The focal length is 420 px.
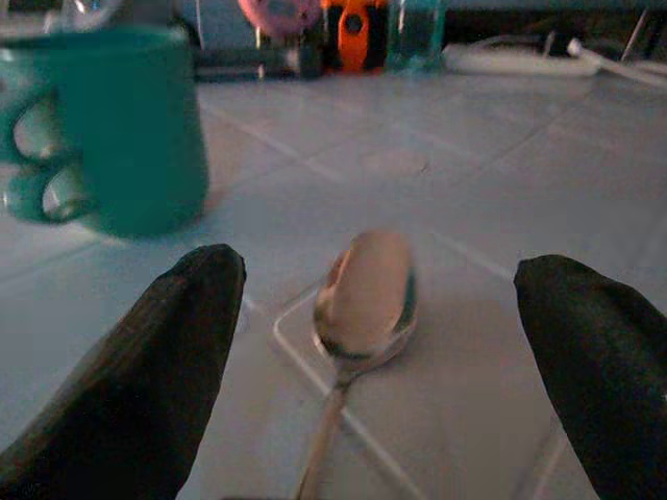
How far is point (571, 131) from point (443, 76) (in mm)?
207

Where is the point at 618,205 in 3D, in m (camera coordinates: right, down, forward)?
(0.171, -0.022, 0.252)

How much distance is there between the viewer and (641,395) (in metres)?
0.060

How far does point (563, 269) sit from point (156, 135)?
16.8 centimetres

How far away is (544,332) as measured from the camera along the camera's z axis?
3.39 inches

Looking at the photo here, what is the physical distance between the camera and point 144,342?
0.206 ft

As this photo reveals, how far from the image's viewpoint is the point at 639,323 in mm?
67

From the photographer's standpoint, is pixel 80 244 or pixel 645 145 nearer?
pixel 80 244

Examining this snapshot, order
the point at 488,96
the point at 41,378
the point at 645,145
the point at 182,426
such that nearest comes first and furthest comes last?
the point at 182,426
the point at 41,378
the point at 645,145
the point at 488,96

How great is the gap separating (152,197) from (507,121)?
31.6 centimetres

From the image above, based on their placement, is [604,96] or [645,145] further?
[604,96]

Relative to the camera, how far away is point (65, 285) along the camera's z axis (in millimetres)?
183

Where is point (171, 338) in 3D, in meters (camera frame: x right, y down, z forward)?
(-0.026, 0.015, 0.066)

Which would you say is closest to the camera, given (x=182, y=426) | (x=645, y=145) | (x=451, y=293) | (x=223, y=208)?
(x=182, y=426)

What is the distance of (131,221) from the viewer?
204 millimetres

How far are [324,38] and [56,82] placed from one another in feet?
1.318

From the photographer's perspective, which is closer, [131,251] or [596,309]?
[596,309]

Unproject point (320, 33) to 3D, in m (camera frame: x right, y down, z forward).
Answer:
(-0.017, -0.252, 0.506)

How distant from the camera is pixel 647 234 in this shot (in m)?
0.225

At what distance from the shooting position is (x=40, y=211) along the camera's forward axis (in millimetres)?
165

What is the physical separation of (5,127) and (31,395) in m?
0.093

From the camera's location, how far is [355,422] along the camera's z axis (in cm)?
12.8

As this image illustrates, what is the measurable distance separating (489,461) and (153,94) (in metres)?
0.182
